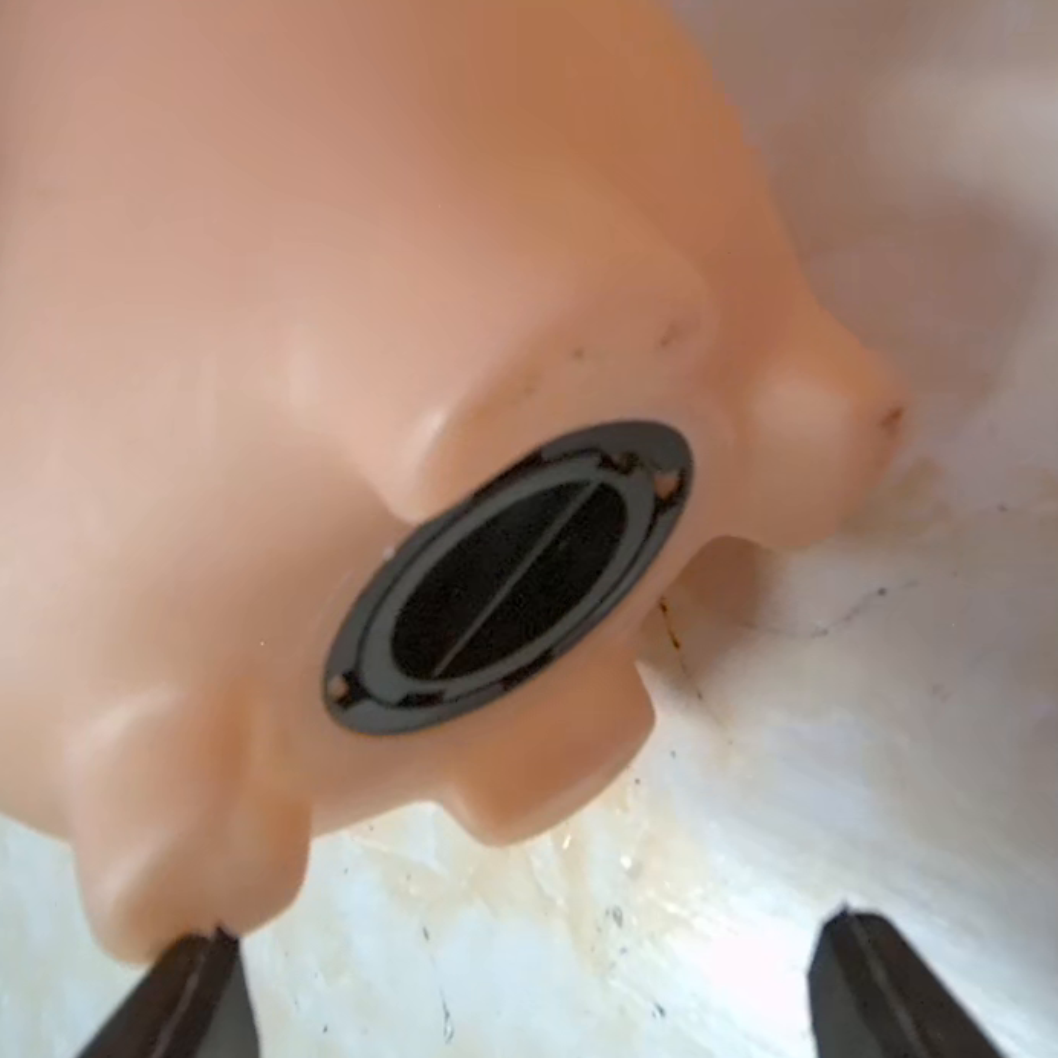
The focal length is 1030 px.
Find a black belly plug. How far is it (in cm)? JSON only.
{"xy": [506, 575], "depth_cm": 10.3}
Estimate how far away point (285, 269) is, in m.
0.082
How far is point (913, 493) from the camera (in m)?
0.135
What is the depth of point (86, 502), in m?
0.085
